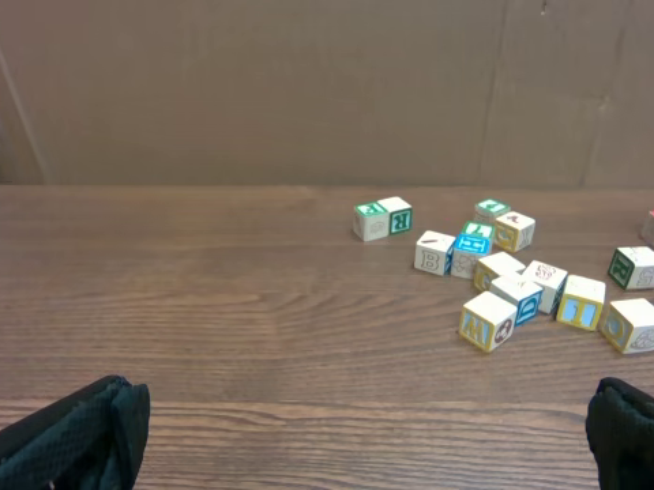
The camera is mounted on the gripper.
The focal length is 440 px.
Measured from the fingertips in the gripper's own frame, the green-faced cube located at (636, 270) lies 0.256 m to the right, 0.121 m down and 0.274 m forward.
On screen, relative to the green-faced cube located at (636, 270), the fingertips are lower.
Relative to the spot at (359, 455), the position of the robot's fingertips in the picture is higher.
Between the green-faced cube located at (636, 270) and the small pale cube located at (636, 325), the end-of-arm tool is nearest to the small pale cube.
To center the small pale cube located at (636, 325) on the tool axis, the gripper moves 0.209 m to the right and 0.122 m down.
